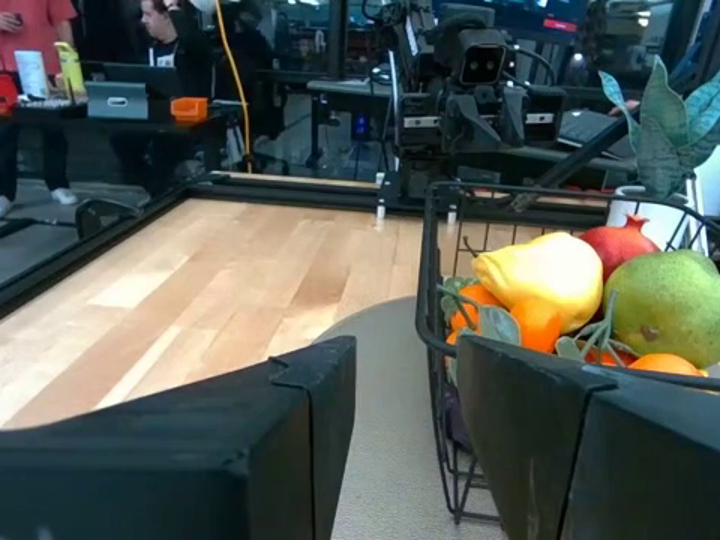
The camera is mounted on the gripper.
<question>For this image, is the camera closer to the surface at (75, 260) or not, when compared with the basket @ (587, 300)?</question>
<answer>Nope.</answer>
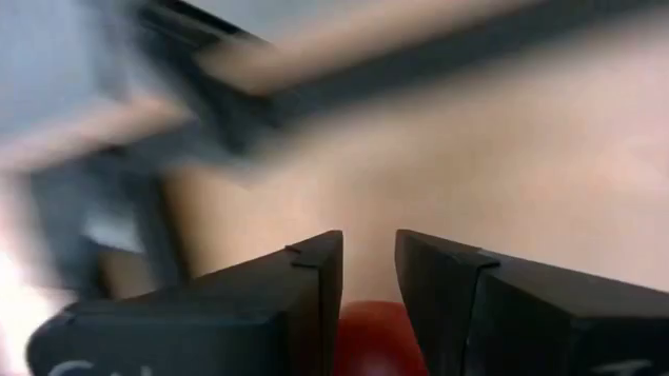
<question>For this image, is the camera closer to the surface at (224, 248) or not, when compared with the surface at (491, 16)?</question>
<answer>Nope.</answer>
